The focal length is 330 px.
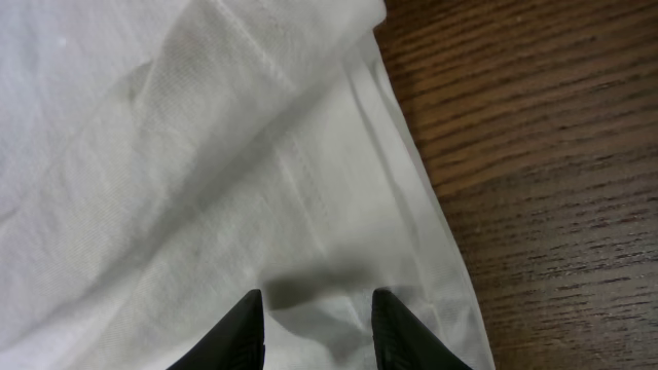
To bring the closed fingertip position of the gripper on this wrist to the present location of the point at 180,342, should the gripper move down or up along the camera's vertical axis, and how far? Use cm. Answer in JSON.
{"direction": "down", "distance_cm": 1.9}

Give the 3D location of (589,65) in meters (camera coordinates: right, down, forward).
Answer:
(0.062, -0.028, 0.077)

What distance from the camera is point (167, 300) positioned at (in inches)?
4.28

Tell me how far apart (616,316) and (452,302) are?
42 mm

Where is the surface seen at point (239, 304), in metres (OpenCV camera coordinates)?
(-0.021, 0.029, 0.081)

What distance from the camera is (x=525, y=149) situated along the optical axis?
84mm

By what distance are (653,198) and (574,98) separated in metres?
0.03

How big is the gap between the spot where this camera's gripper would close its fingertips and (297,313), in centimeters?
1.2

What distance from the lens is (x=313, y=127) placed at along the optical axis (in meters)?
0.09

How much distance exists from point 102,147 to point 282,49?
0.07 m

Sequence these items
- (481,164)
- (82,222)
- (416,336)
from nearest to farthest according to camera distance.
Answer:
(416,336) → (481,164) → (82,222)

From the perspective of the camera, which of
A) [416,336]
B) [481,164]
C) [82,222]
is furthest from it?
[82,222]

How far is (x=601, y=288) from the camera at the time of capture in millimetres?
87

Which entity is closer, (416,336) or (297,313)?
(416,336)

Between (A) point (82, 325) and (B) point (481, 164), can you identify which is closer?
(B) point (481, 164)

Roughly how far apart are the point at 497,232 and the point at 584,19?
0.177ft

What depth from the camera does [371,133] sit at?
0.09 m

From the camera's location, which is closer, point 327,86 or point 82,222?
point 327,86

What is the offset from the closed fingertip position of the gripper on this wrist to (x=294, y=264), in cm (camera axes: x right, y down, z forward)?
(-0.9, -1.2, 0.1)

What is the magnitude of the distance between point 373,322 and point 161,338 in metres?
0.07

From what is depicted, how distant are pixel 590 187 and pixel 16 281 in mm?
185

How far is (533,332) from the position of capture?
9.3 cm

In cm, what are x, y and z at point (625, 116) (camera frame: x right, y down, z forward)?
(7.1, -1.6, 7.9)

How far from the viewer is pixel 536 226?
0.285ft

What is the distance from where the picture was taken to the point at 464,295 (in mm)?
92

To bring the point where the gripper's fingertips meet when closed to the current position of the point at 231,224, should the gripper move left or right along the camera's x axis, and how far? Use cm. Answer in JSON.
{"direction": "left", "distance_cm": 2.7}

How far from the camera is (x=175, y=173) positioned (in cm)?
9.6
